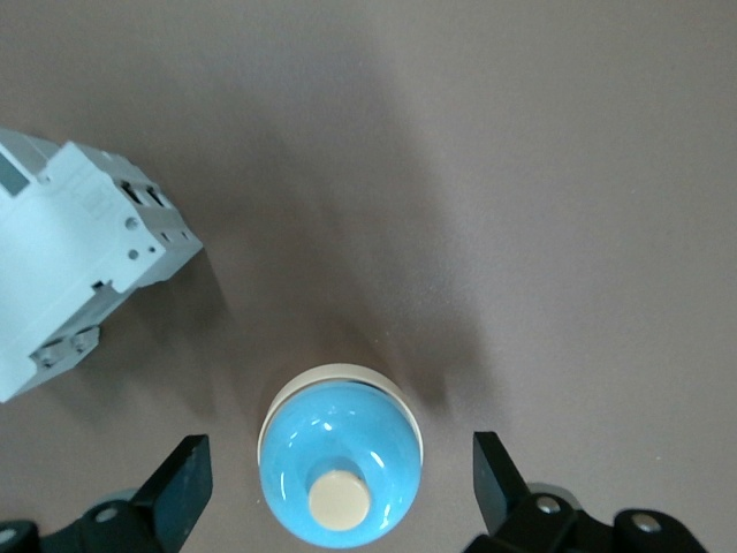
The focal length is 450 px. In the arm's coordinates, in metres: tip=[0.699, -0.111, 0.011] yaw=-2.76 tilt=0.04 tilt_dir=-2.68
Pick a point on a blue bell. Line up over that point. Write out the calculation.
Blue bell: at (339, 459)
Spot straight below the gripper: (341, 440)
Gap right in the image ≈ 0.000 m
Gap up in the image ≈ 0.002 m
Image right, in the arm's axes = (cos(yaw), sin(yaw)) = (cos(-2.76), sin(-2.76)) = (-0.928, -0.372)
Image up, in the arm's axes = (-sin(yaw), cos(yaw)) = (0.372, -0.928)
Move = gap right × image right + gap up × image up = 0.000 × (-0.928, -0.372) + 0.002 × (0.372, -0.928) = (0.001, -0.002) m
Goal = tip + move = (0.699, -0.111) + (0.001, -0.002) = (0.700, -0.113) m
Distance to move = √(0.001² + (-0.002)²) = 0.002 m
Lined up to begin with (within 0.02 m)? 0.002 < 0.02, so yes
